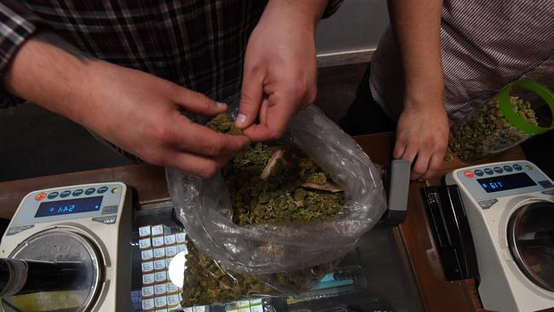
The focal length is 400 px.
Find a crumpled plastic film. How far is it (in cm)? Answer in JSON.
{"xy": [287, 236], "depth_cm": 50.3}
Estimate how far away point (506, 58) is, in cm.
64.6
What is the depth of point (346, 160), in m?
0.56
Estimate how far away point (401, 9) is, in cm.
57.3
